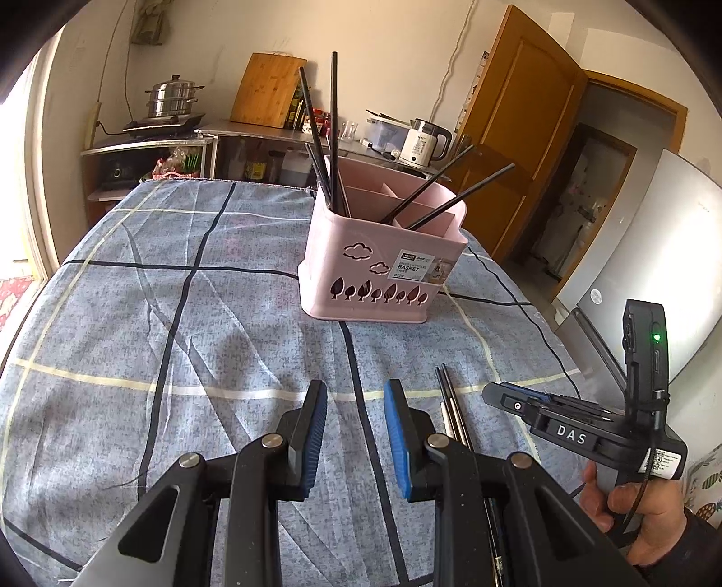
* **pixel (274, 244) camera range:** 34.5 cm
* **shallower of pixel (519, 369) and pixel (411, 116):** pixel (519, 369)
* **estimated depth of pixel (331, 470):** 16.9 cm
